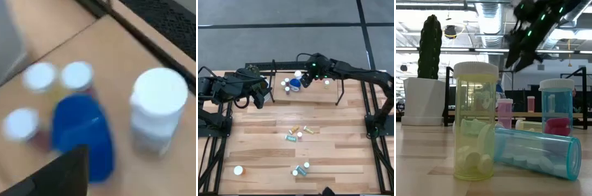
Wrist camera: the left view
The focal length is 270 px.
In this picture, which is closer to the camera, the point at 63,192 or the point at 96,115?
the point at 63,192

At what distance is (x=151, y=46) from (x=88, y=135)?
19.2 cm

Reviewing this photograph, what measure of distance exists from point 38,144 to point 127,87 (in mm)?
110

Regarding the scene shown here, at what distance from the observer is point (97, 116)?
0.601ft

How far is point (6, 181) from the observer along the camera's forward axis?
31.4 centimetres

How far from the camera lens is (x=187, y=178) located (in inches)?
9.44

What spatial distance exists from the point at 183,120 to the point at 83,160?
0.196 metres

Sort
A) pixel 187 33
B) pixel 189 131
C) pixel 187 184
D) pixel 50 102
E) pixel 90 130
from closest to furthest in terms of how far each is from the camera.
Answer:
1. pixel 90 130
2. pixel 187 184
3. pixel 189 131
4. pixel 50 102
5. pixel 187 33

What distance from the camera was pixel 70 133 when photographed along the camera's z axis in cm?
18.1

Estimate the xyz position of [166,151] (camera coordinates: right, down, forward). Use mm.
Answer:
(67, 52, 253)

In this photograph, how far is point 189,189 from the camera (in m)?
0.236

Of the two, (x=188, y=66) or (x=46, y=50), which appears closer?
(x=188, y=66)

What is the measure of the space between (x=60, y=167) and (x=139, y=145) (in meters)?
0.184

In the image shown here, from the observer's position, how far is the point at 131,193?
0.243 m

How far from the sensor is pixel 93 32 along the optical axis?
0.328 meters

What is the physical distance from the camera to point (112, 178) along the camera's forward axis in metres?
0.251

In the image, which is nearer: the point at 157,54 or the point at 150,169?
the point at 150,169

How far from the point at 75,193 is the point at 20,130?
0.486 ft

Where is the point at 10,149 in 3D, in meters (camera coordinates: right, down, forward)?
(-0.089, 0.053, 0.281)

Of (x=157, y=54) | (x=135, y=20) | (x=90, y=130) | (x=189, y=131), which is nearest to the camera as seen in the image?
(x=90, y=130)

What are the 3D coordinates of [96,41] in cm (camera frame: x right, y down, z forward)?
(-0.1, -6.6, 32.1)

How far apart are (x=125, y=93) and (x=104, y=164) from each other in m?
0.119

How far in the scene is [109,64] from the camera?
0.305 meters
